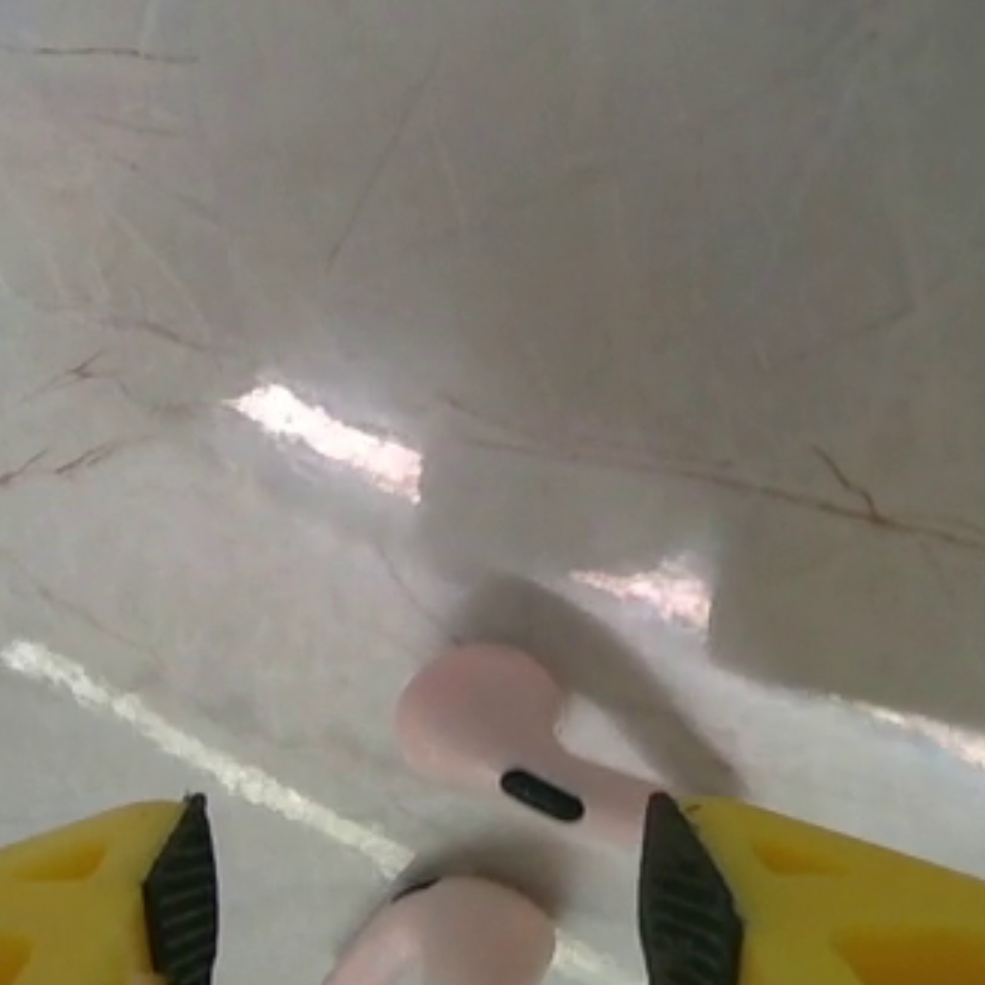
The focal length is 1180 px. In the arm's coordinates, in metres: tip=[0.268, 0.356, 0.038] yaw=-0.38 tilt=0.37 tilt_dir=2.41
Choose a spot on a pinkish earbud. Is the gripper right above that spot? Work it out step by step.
Pinkish earbud: at (475, 719)
Where the gripper would land: (476, 761)
Error right in the image ~ 0.000 m
Error up in the image ~ 0.003 m
Image right, in the arm's axes = (cos(yaw), sin(yaw)) = (cos(-0.38), sin(-0.38)) = (0.929, -0.371)
Image up, in the arm's axes = (-sin(yaw), cos(yaw)) = (0.371, 0.929)
Move = error right * image right + error up * image up = 0.000 * (0.929, -0.371) + 0.003 * (0.371, 0.929) = (0.001, 0.003) m
New position = tip + move = (0.268, 0.356) + (0.001, 0.003) = (0.269, 0.359) m
Distance to move = sqrt(0.001**2 + 0.003**2) = 0.003 m
Lined up (within 0.02 m)? 0.003 < 0.02, so yes
